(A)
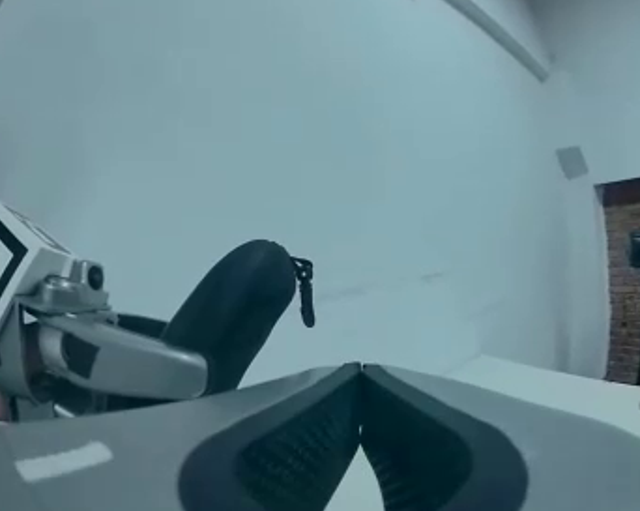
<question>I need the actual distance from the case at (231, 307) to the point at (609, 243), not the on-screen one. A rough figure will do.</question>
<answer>2.12 metres</answer>
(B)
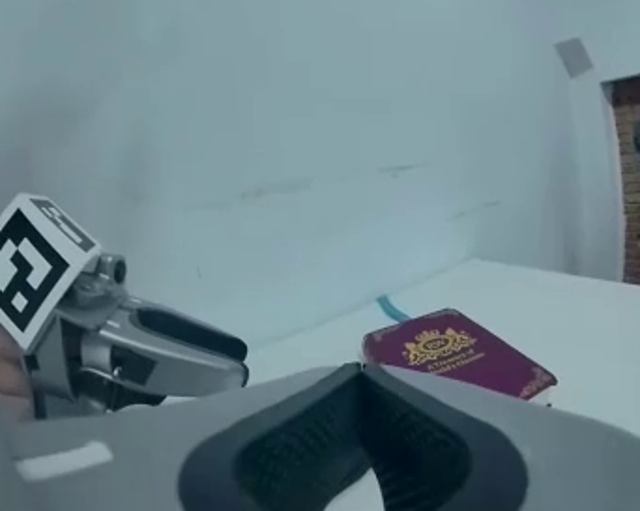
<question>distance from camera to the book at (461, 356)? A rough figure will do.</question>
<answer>0.31 metres</answer>
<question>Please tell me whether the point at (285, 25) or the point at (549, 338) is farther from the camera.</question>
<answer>The point at (285, 25)</answer>
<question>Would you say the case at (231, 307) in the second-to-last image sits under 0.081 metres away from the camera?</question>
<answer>No</answer>
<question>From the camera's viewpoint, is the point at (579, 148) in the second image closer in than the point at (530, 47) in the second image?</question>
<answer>No</answer>
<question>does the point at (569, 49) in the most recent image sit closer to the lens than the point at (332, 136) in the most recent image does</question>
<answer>No</answer>
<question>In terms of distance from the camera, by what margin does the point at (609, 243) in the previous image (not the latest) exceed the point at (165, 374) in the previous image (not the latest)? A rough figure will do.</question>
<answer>1.09 metres</answer>
